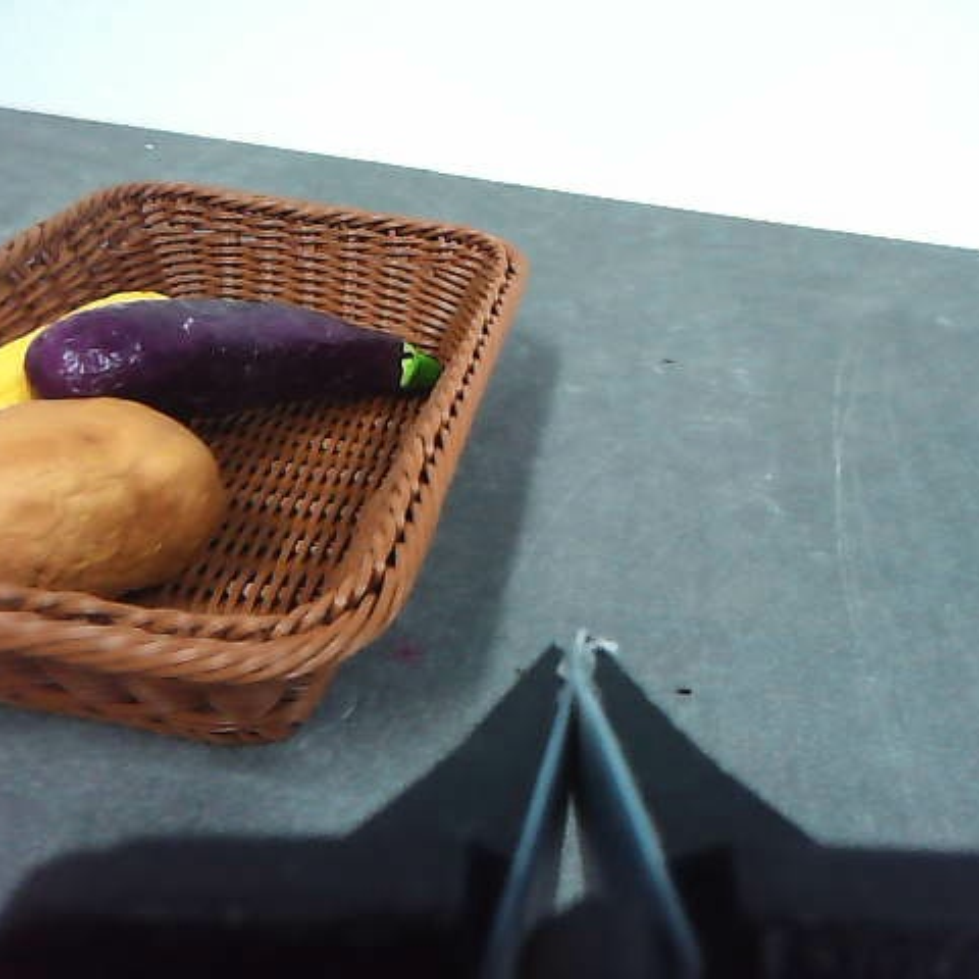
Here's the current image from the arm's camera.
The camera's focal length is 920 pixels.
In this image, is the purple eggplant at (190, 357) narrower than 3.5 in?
Yep.
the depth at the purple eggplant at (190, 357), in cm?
Around 28.7 cm.
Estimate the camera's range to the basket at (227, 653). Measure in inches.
Around 7.8 in.
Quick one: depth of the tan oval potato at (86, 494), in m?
Around 0.231 m.
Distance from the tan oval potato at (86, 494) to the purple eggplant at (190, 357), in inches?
Around 2.7 in.
